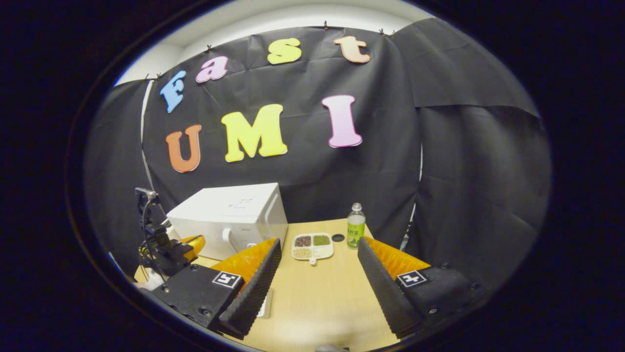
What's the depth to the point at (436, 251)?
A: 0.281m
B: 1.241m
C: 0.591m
C
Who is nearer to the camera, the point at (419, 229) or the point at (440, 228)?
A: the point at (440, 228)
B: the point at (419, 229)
A
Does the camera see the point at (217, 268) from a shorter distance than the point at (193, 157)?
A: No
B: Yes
B
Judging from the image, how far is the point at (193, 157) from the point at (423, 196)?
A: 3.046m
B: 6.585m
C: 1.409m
C
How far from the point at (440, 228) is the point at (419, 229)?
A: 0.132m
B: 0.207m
B
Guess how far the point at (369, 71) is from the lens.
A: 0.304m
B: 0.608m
B
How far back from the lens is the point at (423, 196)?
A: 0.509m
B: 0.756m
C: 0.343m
B
